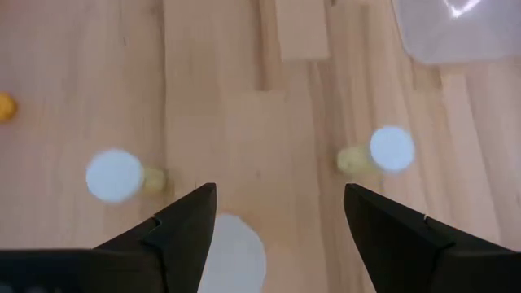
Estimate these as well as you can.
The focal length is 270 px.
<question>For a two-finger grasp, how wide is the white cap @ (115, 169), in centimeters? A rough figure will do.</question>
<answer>approx. 3 cm</answer>
